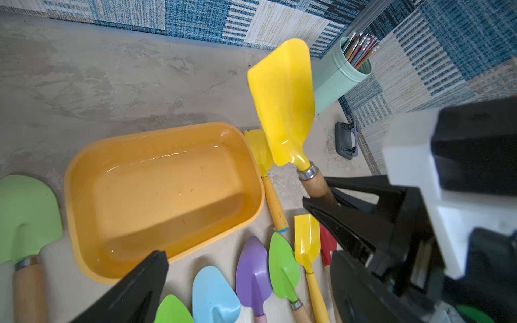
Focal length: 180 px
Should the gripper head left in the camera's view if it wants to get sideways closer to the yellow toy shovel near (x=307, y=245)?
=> no
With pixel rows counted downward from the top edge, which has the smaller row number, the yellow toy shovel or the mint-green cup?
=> the mint-green cup
